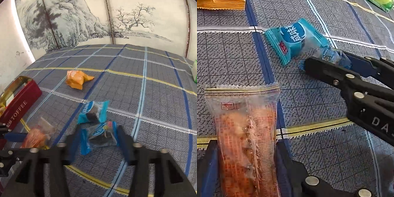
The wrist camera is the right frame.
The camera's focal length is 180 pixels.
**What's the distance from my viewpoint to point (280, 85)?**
around 163 mm

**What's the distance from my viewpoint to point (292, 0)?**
around 232 mm

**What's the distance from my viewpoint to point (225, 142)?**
around 107 mm

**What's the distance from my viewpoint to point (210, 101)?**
around 115 mm

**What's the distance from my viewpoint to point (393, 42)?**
around 340 mm

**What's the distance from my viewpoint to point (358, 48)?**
around 252 mm

